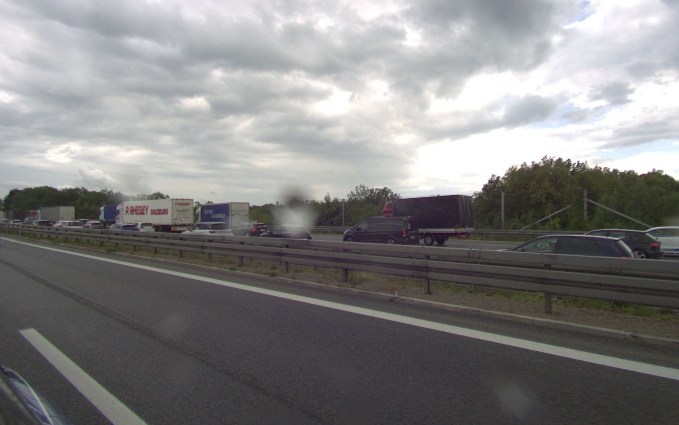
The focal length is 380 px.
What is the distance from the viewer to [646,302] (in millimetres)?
4571

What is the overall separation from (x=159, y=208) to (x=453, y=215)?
111ft

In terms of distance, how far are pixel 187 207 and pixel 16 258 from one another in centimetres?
2887

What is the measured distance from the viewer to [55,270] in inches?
419

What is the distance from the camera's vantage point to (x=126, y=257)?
14211 millimetres

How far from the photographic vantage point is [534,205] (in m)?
55.2

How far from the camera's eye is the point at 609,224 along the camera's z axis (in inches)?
1260

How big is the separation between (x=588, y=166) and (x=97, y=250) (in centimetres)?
5872

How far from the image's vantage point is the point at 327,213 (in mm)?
49765

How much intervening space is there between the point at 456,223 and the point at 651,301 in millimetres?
19765

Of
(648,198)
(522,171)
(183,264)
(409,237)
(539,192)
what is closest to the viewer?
(183,264)

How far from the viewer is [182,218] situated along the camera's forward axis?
42.1 meters

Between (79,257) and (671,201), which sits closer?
(79,257)

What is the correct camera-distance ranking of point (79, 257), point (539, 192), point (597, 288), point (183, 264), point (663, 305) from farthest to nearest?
1. point (539, 192)
2. point (79, 257)
3. point (183, 264)
4. point (597, 288)
5. point (663, 305)

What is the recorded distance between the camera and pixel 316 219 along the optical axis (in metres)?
51.4

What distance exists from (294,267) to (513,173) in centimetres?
6229

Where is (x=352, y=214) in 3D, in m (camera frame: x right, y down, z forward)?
(1.55, 0.21, 43.62)

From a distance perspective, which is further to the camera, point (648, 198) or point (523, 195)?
point (523, 195)

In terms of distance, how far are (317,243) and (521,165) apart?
57.9 metres

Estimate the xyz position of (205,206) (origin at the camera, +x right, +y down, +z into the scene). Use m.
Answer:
(-15.94, -0.72, 45.24)

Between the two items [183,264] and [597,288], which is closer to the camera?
[597,288]

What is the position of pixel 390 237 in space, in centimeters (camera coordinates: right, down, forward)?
(304, 144, 2281)

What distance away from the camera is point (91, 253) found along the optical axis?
16049mm
